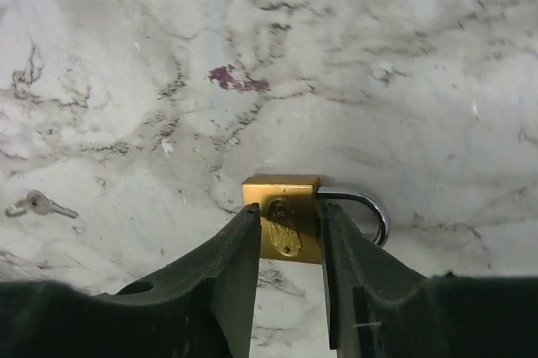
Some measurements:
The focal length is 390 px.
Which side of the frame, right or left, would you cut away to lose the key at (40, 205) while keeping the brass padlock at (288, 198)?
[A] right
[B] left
B
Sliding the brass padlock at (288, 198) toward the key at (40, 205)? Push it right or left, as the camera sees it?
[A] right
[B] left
B
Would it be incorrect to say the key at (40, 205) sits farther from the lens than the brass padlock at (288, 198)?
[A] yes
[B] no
B
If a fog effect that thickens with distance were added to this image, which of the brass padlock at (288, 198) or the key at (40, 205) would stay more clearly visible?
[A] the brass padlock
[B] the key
A
